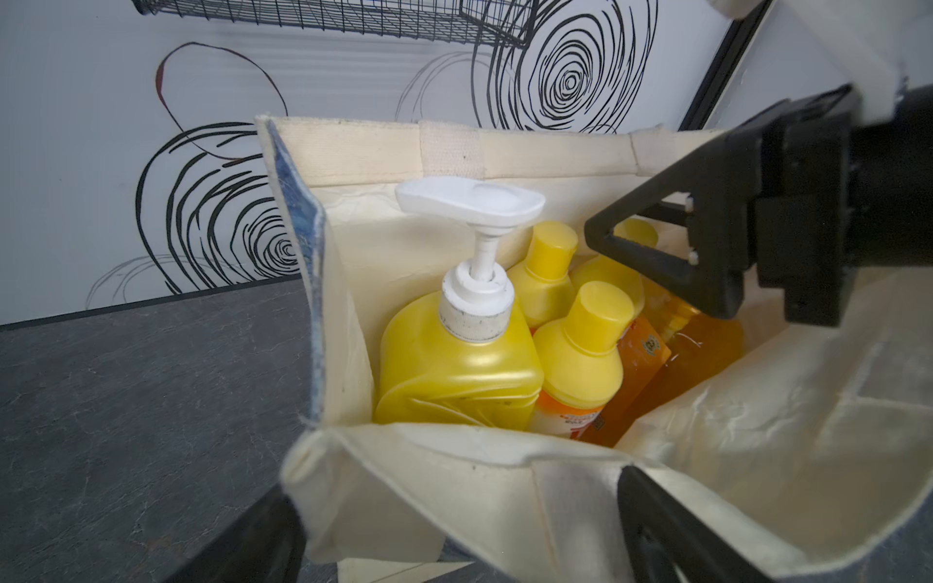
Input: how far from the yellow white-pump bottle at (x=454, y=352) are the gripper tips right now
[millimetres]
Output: 65
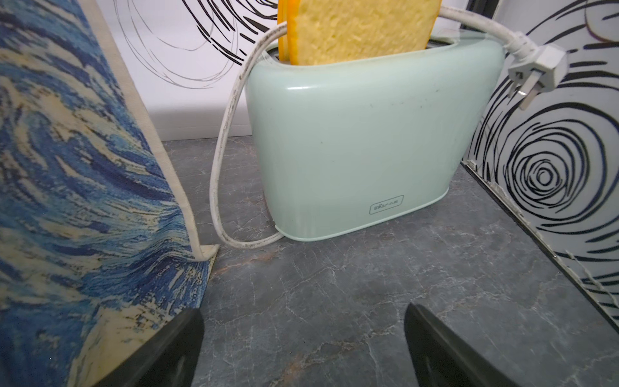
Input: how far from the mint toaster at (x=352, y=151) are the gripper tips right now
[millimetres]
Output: 117
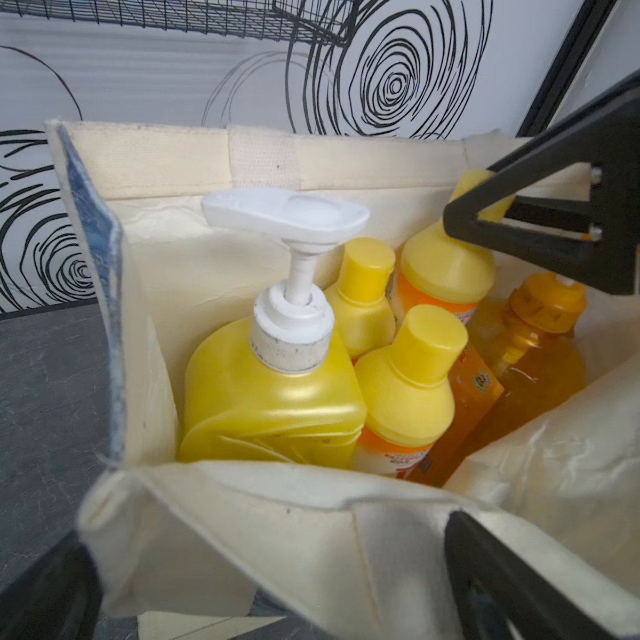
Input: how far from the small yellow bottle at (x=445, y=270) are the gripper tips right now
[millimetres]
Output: 153
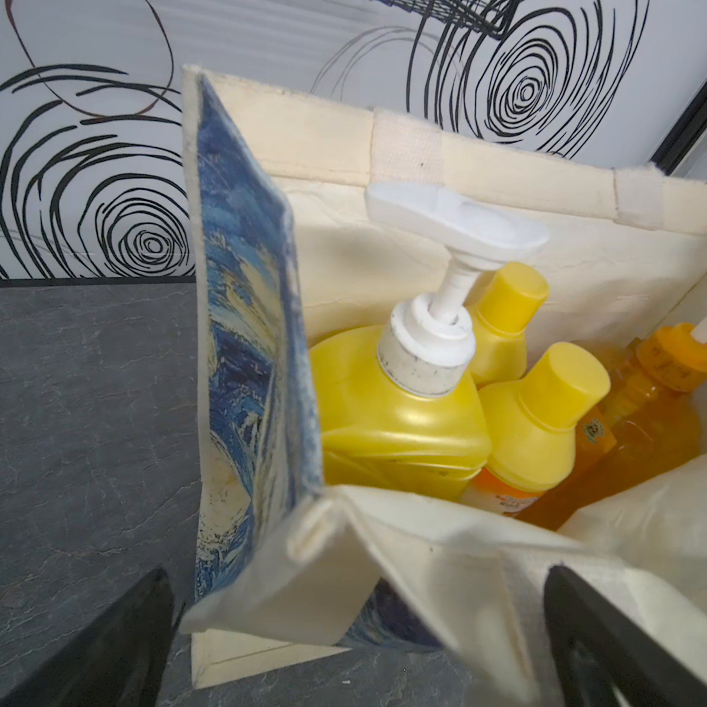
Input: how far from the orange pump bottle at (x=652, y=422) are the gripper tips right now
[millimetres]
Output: 230
